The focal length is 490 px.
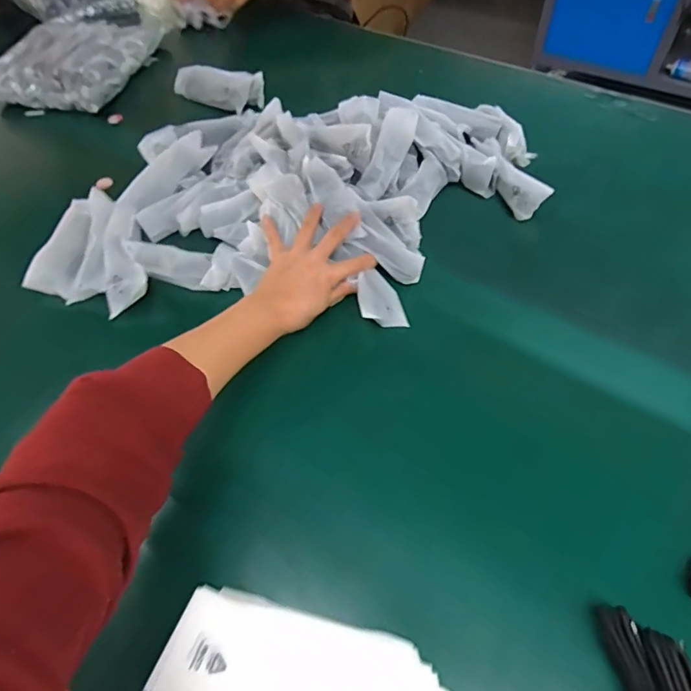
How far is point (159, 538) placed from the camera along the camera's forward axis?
0.484 meters

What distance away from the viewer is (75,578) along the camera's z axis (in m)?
0.234

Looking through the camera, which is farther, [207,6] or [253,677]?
[207,6]

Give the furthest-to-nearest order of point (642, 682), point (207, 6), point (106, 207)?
point (207, 6) > point (106, 207) > point (642, 682)

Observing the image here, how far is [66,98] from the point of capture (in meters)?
0.775

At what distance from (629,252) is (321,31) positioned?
91.3cm

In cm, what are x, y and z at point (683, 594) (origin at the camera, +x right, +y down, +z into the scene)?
(26.7, 19.5, 39.5)

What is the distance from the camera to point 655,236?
636 millimetres

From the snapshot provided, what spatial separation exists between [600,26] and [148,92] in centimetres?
181.1

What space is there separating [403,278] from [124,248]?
1.111ft

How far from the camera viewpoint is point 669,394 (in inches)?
19.99

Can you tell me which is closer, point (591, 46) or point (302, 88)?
point (302, 88)

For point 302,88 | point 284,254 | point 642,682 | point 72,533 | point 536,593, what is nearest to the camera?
point 72,533

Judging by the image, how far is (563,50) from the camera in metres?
1.954

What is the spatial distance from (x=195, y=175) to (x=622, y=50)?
1.929 meters

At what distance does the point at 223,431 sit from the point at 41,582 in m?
0.308

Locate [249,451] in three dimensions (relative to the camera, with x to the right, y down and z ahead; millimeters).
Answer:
(-97, 106, 505)

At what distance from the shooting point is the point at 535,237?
2.056ft

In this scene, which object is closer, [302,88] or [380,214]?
[380,214]

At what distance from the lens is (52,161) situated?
3.291ft

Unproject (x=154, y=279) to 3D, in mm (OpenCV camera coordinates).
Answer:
(-225, -80, 574)

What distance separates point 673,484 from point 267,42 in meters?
1.150

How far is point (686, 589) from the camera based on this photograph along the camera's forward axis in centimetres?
39.6
